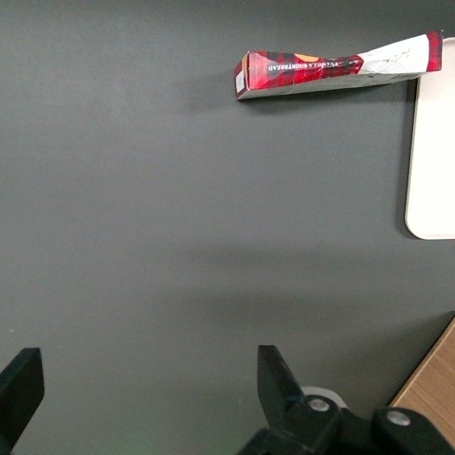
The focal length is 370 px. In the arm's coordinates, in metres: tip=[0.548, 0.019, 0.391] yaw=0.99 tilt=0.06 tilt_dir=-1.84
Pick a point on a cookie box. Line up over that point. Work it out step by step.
Cookie box: pixel (337, 67)
Where the gripper would land: (178, 220)
Gap right in the image ≈ 0.175 m
Gap up in the image ≈ 0.181 m
Image right, in the arm's axes = (cos(yaw), sin(yaw)) = (cos(0.99), sin(0.99)) = (0.549, 0.836)
Image up, in the arm's axes = (-sin(yaw), cos(yaw)) = (-0.836, 0.549)
Move = gap right × image right + gap up × image up = 0.175 × (0.549, 0.836) + 0.181 × (-0.836, 0.549) = (-0.055, 0.246) m
New position = tip + move = (0.548, 0.019) + (-0.055, 0.246) = (0.493, 0.265) m
Length of the move = √((-0.055)² + 0.246²) = 0.252 m
Already lined up (within 0.02 m)? 0.252 ≥ 0.02, so no
